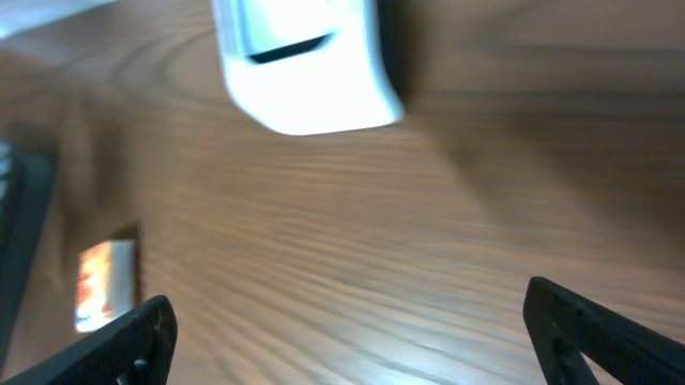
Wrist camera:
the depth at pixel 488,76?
8 in

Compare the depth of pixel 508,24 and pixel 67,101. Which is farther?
pixel 67,101

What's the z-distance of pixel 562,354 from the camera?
3 in

